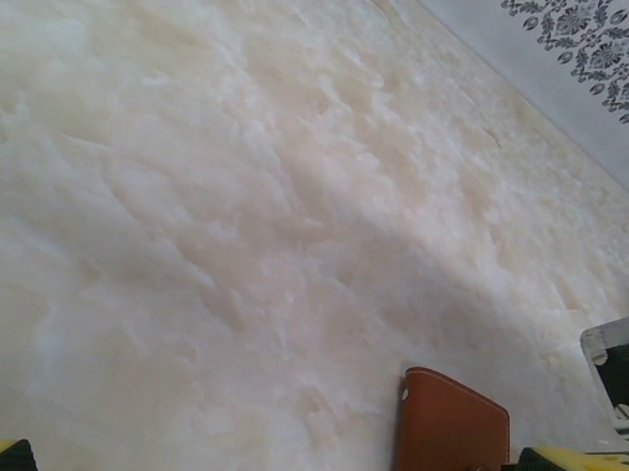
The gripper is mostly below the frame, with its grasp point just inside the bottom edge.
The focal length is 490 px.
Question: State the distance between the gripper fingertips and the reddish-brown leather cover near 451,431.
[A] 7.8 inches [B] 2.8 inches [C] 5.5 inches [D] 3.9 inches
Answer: [A] 7.8 inches

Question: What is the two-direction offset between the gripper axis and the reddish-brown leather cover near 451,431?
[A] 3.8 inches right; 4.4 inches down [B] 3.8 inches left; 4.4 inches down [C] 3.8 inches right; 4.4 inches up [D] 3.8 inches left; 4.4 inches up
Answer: [A] 3.8 inches right; 4.4 inches down

